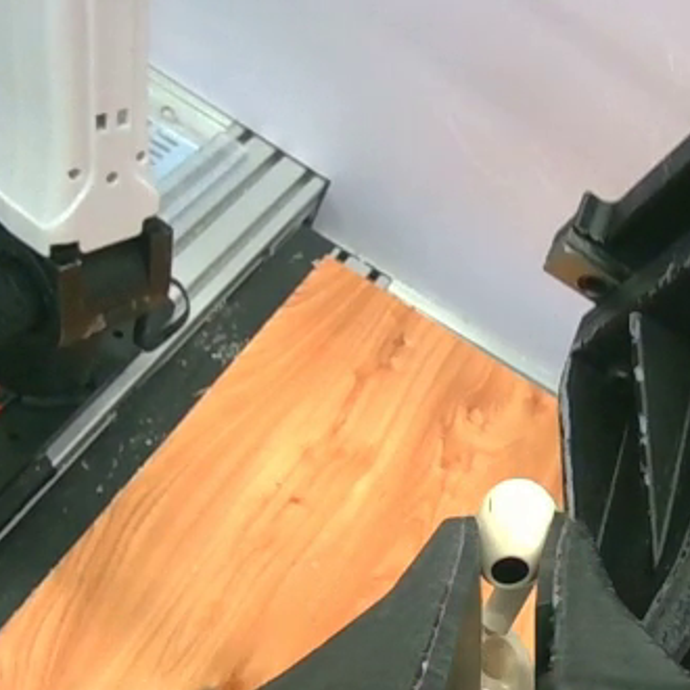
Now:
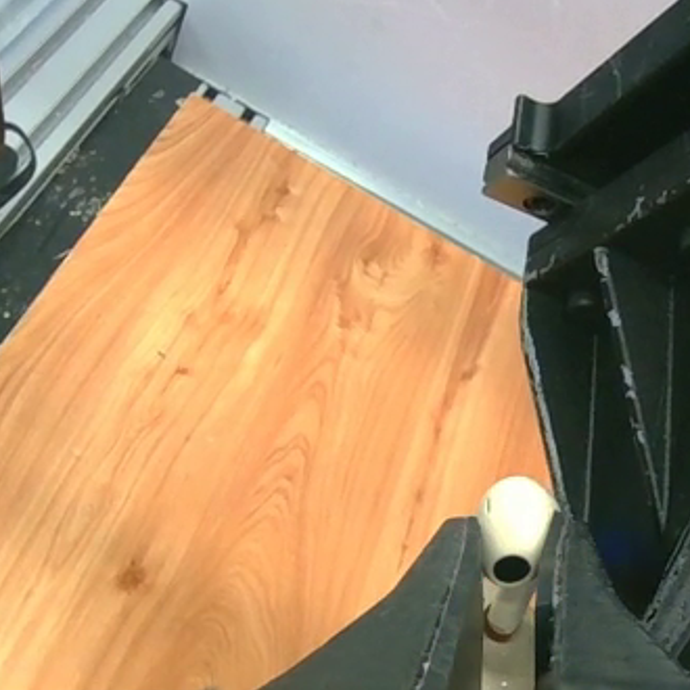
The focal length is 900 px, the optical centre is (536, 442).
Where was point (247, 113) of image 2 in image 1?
[373, 274]
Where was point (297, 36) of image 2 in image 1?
[423, 209]
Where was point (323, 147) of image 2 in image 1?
[437, 304]
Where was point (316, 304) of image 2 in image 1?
[421, 445]
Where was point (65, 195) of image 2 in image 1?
[210, 340]
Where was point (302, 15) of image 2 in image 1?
[428, 191]
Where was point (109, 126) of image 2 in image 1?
[254, 282]
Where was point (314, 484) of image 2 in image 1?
hidden
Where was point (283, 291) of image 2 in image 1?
[391, 432]
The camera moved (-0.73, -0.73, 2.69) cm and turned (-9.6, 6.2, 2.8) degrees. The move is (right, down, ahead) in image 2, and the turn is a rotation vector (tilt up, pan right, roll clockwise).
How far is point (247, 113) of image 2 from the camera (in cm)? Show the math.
Match in image 1: (373, 274)
Lens distortion: small
With the camera's turn undone = (373, 274) rotated by (9.6, -6.2, -2.8) degrees = (247, 116)
Shift in y = 116 - 113 = 3 px, too small to triangulate
Estimated depth: about 68.6 cm
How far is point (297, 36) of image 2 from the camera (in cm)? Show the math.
Match in image 1: (423, 209)
Lens distortion: small
With the camera's turn undone = (423, 209) rotated by (9.6, -6.2, -2.8) degrees = (296, 41)
Shift in y = 41 - 36 = 5 px, too small to triangulate
Estimated depth: about 67.2 cm
